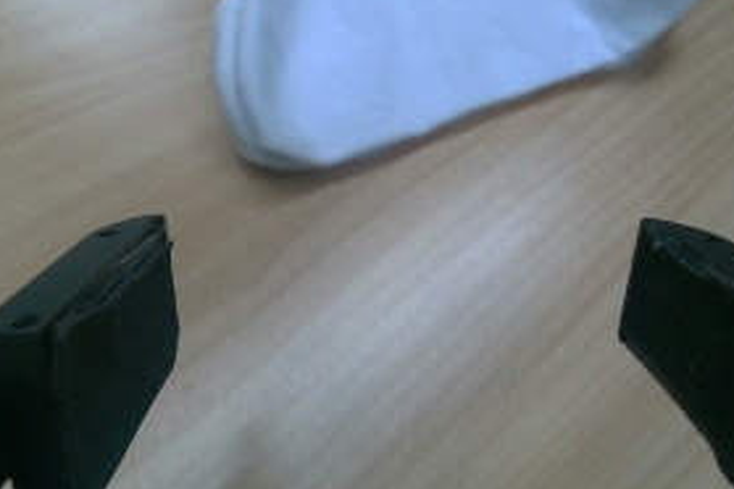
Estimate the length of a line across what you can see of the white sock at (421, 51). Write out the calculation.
Real size ≈ 16.9 cm
Opposite edges: (220, 83), (685, 10)
Size in the image = √((685 - 220)² + (83 - 10)²) = 471 px
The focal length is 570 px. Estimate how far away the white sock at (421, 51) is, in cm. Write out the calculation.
Distance from the camera = focal length · real size / size in the image = 570 · 16.9 / 471 = 20.5 cm
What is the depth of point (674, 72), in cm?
21.9
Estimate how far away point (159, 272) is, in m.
0.094
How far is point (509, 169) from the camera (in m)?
0.191
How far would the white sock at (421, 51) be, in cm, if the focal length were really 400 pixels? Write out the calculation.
Distance from the camera = focal length · real size / size in the image = 400 · 16.9 / 471 = 14.4 cm
